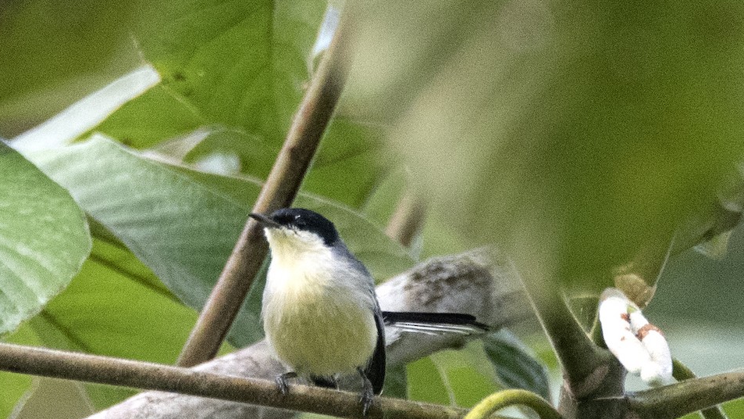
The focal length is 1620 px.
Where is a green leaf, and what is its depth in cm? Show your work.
Position in the image: (190, 220)
Edge pixels: (35, 158), (403, 268)
Size in the image = sqrt((403 - 35)^2 + (268 - 158)^2) = 384 px
Actual size: about 16.2 cm
Depth = focal length * actual size / size in the image = 1620 * 16.2 / 384 = 68.3 cm
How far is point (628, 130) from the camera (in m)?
0.303
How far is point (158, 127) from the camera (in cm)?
79.7
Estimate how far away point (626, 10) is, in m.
0.303
